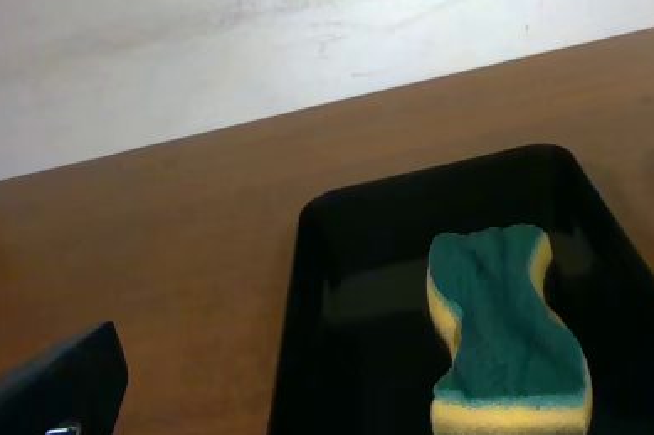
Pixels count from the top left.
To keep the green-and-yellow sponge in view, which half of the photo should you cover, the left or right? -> left
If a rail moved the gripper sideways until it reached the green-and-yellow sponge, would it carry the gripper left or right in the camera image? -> right
